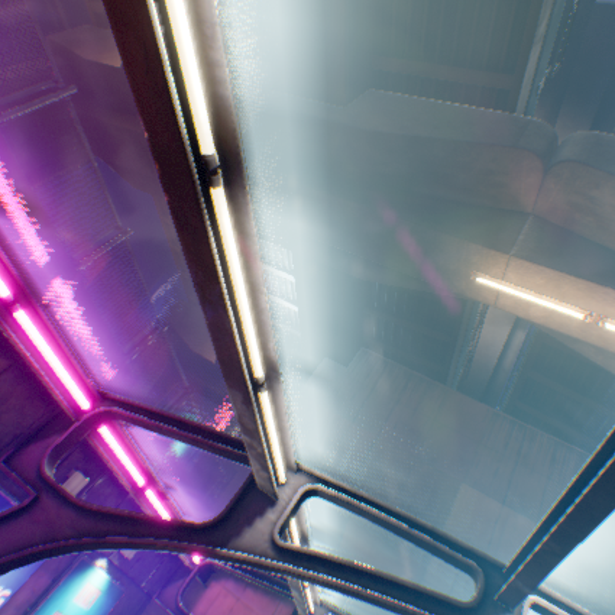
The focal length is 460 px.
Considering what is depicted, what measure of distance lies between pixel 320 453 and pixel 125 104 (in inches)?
493

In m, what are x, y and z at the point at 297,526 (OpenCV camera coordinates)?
(-0.13, 3.49, 7.83)

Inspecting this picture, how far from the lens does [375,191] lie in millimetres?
10476

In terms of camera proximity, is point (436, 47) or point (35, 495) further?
point (436, 47)

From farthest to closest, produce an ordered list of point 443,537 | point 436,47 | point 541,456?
point 541,456 > point 436,47 > point 443,537

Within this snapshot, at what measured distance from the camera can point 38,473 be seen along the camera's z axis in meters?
6.55

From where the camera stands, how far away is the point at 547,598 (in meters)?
5.16

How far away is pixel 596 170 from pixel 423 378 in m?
10.7

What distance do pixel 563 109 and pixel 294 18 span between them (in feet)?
56.0

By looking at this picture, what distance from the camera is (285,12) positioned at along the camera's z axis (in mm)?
9644

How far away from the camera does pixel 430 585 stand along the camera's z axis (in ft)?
42.8

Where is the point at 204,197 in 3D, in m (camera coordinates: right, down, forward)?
(-0.65, -0.72, 2.97)

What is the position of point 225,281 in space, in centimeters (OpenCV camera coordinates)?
(-61, -21, 351)

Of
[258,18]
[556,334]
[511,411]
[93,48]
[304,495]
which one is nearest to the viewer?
[304,495]

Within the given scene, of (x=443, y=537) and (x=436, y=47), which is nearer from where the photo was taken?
(x=443, y=537)

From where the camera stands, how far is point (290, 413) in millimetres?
16791

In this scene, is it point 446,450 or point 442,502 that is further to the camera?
point 446,450

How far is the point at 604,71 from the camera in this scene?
18.9m

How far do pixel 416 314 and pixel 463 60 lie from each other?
869 cm

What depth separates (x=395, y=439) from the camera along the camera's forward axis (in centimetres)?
1585

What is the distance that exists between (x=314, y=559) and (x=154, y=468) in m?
6.50

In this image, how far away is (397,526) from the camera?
5.70 metres

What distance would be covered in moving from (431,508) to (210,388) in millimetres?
13009
